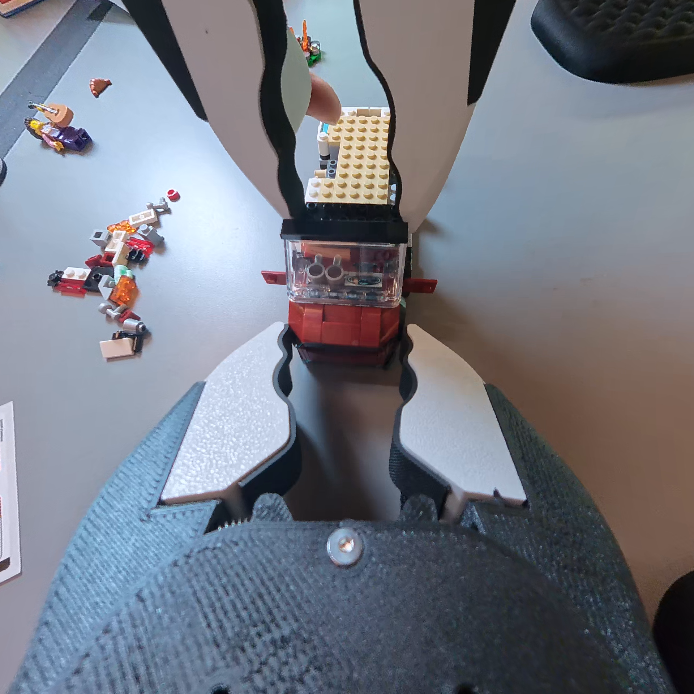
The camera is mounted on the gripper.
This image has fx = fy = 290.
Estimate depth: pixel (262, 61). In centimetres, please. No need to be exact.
About 8 cm
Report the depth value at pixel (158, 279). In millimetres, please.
About 180 mm
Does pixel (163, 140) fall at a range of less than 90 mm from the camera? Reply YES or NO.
NO
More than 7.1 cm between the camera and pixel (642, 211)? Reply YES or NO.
YES
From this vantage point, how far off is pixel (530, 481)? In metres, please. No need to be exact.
About 0.06 m
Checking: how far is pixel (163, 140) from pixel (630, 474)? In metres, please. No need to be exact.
About 0.36 m
